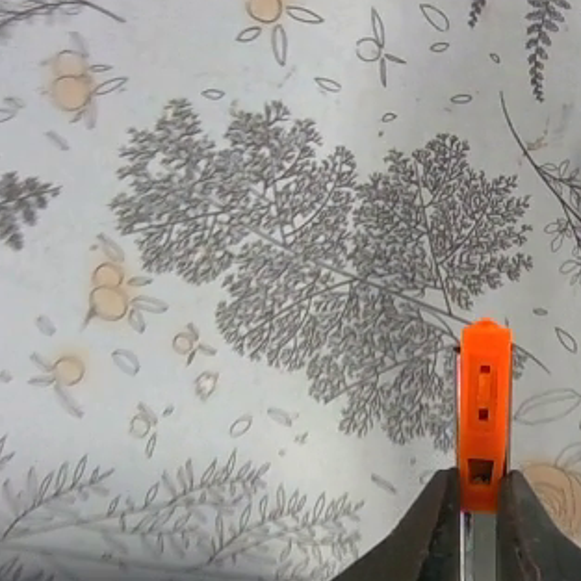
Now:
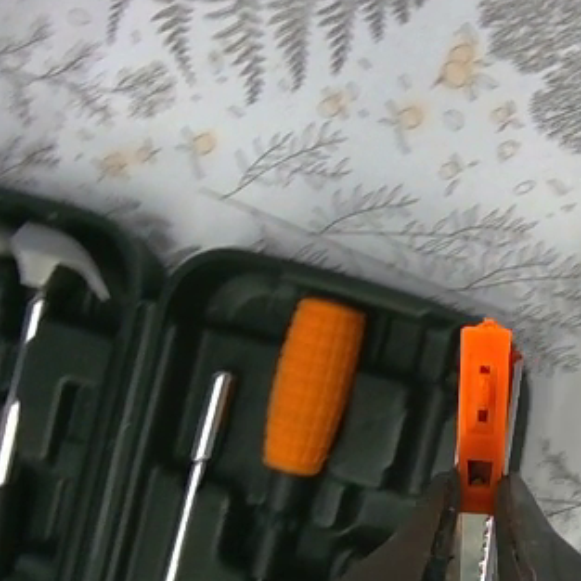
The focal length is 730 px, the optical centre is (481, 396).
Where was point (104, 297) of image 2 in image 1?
out of view
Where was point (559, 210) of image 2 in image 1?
[292, 444]
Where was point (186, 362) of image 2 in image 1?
out of view
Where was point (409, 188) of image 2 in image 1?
[97, 458]
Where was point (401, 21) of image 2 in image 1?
[14, 247]
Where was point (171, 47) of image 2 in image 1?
out of view
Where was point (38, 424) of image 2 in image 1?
out of view
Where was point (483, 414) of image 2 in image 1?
moved
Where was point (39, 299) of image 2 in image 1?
out of view
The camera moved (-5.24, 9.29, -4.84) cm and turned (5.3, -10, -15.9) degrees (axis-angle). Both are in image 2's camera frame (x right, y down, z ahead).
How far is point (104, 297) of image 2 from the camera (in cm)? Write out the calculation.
Match in image 1: out of view, so can't triangulate
Depth by eye ≈ 27.6 cm
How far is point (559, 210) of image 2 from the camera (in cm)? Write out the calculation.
Match in image 1: (292, 444)
Lens distortion: small
Corrected for the turn = (292, 444) rotated by (-5.3, 10, 15.9) degrees = (406, 474)
Disparity in y = 474 − 210 = 264 px
Pixels from centre = 474 − 396 = 78 px
Depth = (focal length × move down − pixels from centre × move ahead) / disparity = (730 × 9.29 − 78 × (-4.84)) / 264 = (6781.7 − (-377.52)) / 264 = 7159.22 / 264 = 27.1 cm
